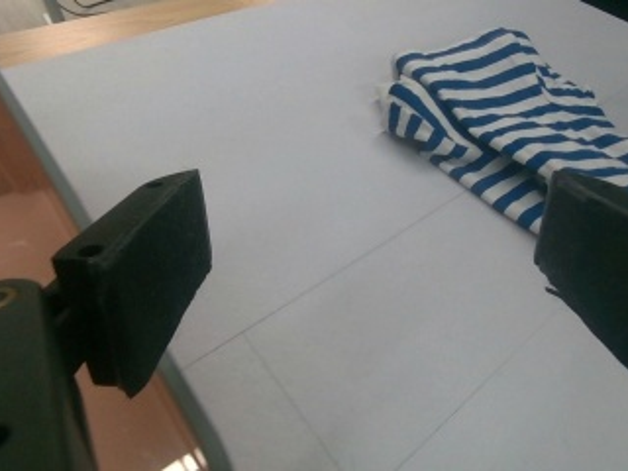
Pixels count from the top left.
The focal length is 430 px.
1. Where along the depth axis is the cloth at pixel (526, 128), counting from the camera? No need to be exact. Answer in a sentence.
The estimated depth of the cloth at pixel (526, 128) from the camera is 11 inches.
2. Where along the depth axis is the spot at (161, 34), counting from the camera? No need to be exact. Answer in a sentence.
The estimated depth of the spot at (161, 34) from the camera is 15 inches.
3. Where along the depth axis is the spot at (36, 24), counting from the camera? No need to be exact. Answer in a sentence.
The estimated depth of the spot at (36, 24) from the camera is 66 inches.
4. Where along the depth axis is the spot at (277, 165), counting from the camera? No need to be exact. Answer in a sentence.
The estimated depth of the spot at (277, 165) from the camera is 11 inches.
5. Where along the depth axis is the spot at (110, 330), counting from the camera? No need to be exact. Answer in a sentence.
The estimated depth of the spot at (110, 330) from the camera is 3 inches.
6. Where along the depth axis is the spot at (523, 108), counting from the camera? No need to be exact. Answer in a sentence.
The estimated depth of the spot at (523, 108) from the camera is 12 inches.
